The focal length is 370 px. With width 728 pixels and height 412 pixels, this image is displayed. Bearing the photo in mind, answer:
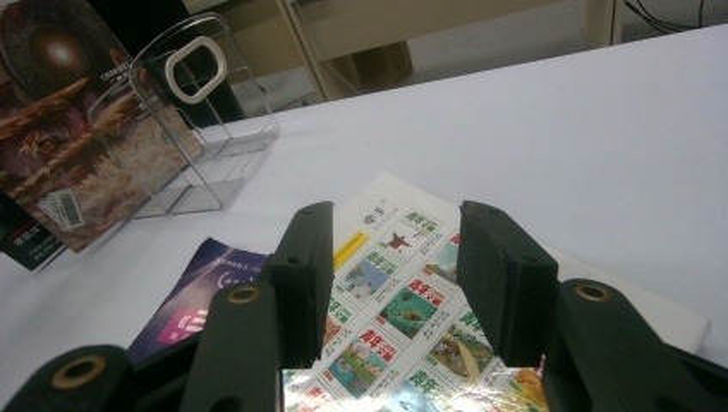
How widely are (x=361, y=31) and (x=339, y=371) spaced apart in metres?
1.60

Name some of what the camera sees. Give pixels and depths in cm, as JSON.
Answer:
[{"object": "shiny pages", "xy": [404, 378], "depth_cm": 16.4}]

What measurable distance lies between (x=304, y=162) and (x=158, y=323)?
0.641 feet

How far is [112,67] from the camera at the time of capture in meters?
0.41

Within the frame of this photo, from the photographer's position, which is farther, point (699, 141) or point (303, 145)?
point (303, 145)

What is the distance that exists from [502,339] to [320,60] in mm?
1786

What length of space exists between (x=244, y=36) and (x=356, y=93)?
1.993ft

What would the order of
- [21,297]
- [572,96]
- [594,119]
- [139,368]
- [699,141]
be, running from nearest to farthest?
1. [139,368]
2. [699,141]
3. [594,119]
4. [572,96]
5. [21,297]

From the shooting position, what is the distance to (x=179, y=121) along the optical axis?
453mm

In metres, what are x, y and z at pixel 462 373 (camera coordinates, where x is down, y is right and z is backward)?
(0.071, 0.042, -0.158)

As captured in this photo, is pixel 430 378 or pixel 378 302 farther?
pixel 378 302

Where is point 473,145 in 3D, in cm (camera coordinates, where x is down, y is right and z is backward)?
(-5.1, 9.1, -31.0)

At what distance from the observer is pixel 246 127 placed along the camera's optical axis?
50.3cm

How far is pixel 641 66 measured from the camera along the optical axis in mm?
313

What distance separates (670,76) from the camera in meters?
0.29

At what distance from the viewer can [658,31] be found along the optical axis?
1526 millimetres

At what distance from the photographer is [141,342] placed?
250 millimetres

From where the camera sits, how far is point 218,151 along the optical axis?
46.7 cm
